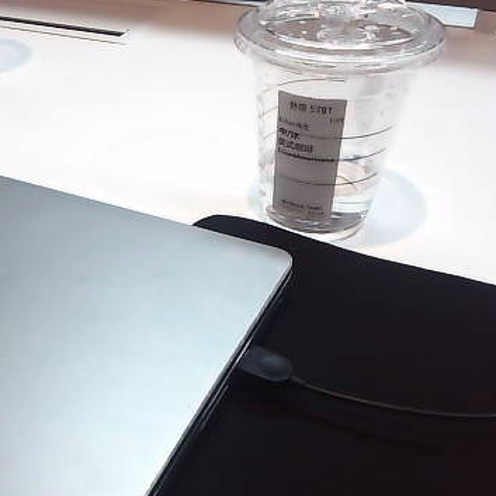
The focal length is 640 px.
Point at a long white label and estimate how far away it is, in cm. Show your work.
Position in the image: (311, 122)
Opposite edges: (276, 153), (337, 161)
Size in the image = sqrt((337 - 276)^2 + (161 - 153)^2) = 62 px
Real size: about 3.0 cm
Depth = focal length * real size / size in the image = 640 * 3.0 / 62 = 31.0 cm
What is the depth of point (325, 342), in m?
0.277
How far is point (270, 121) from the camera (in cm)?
31.4
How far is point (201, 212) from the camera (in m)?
0.375
